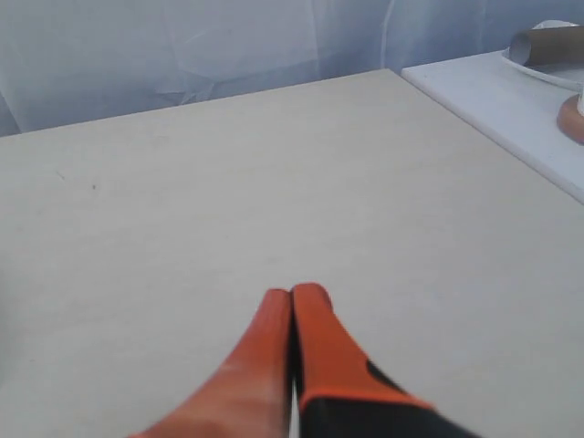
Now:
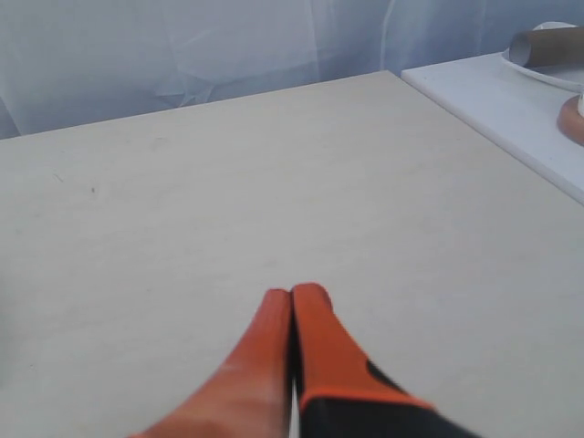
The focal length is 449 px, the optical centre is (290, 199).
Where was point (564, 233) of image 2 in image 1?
[563, 231]
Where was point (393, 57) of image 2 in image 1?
[394, 56]
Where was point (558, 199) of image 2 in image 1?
[557, 198]
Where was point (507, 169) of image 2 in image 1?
[507, 167]
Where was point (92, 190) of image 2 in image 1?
[93, 187]
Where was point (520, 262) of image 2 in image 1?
[519, 260]
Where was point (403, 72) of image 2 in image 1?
[404, 70]
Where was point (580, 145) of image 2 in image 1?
[580, 144]
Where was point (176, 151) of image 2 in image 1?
[177, 148]
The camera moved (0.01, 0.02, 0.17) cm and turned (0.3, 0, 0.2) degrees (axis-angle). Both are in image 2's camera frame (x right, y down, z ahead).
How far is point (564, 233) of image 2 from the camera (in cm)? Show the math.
In image 1: (563, 231)
Lens distortion: small
Corrected for the turn = (563, 231) rotated by (-0.3, 0, -0.2) degrees = (563, 232)
Disparity in x = 563 - 564 = -1 px, too small to triangulate
Depth by eye ≈ 37.7 cm
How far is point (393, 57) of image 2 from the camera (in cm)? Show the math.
In image 1: (394, 56)
Lens distortion: small
Corrected for the turn = (394, 56) rotated by (-0.3, 0, -0.2) degrees = (393, 58)
Disparity in y = 58 - 57 = 1 px, too small to triangulate
Depth by eye ≈ 72.5 cm
